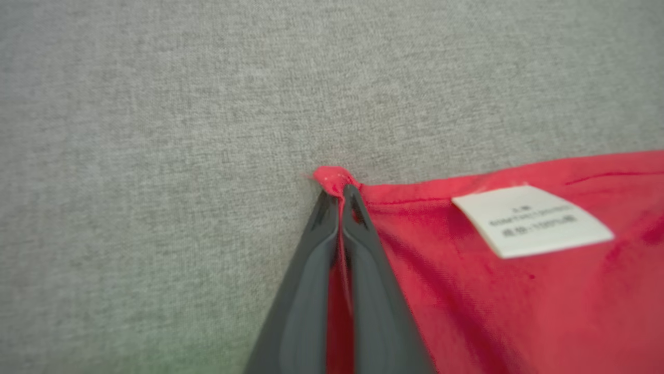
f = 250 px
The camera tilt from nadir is 12°.
